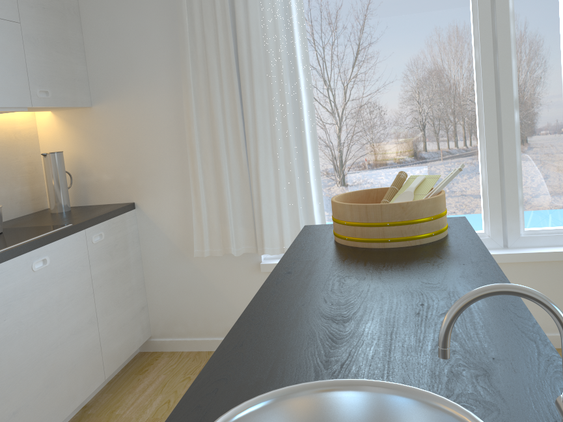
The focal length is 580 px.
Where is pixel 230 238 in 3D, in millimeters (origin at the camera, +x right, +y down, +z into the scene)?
(-289, 158, 3279)

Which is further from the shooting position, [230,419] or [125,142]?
[125,142]

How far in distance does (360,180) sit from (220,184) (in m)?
0.80

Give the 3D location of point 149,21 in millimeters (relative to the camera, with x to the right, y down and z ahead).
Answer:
(-767, -1099, 3278)

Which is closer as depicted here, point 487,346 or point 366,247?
point 487,346

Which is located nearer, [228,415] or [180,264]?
[228,415]

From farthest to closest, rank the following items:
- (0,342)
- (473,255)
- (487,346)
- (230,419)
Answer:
(0,342) → (473,255) → (487,346) → (230,419)

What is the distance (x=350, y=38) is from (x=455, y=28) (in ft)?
1.85

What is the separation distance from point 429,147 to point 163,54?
1609mm

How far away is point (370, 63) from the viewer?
3.19 meters

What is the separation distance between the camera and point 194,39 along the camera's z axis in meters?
3.19

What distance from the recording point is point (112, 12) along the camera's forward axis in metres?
3.31

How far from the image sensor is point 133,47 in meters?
3.32

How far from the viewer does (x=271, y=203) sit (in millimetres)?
3216

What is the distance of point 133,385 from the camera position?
3.18m

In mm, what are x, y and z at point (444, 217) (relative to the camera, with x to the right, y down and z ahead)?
(519, 20, 1855)

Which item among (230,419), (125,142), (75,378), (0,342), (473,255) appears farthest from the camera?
(125,142)

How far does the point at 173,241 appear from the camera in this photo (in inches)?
138

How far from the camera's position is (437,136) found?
3194mm

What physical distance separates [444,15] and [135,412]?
261 centimetres

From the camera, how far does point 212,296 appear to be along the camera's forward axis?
11.5ft

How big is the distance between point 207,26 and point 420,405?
2702 millimetres

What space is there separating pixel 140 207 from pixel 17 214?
698 mm
